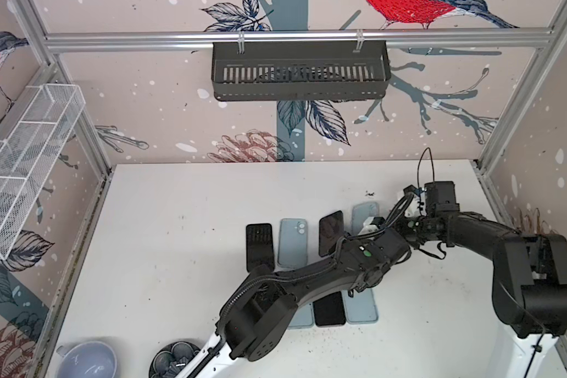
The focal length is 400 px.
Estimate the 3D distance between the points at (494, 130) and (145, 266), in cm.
107.6
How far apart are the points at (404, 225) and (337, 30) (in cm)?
50.2
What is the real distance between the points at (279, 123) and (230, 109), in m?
0.152
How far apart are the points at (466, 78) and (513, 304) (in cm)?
74.0
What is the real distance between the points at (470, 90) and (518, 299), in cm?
74.6
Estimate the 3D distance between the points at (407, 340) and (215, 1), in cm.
88.9
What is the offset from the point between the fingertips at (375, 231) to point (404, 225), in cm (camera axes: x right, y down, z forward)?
4.2, -2.0, -9.9
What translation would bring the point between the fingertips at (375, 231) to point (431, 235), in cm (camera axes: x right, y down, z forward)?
6.6, -0.5, -19.8
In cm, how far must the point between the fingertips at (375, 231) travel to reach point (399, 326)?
24.0
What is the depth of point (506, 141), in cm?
119.3
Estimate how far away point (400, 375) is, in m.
0.842
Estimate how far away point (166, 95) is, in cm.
111.2
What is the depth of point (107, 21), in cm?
94.6
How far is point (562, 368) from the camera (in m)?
0.854
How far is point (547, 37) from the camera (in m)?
0.953
